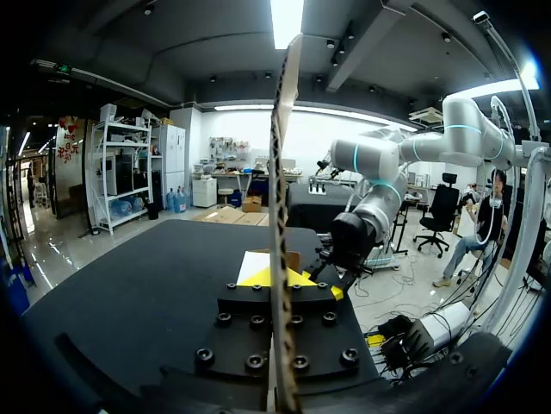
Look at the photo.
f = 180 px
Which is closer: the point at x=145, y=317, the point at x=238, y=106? point at x=145, y=317
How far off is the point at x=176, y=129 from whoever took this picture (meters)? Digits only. 3.62
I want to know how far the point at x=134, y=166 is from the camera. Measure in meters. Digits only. 2.75
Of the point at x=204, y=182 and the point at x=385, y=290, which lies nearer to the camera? point at x=385, y=290
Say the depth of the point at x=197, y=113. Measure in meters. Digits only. 4.40
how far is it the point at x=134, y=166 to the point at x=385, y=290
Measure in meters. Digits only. 4.35
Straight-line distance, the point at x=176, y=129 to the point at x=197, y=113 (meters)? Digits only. 1.13
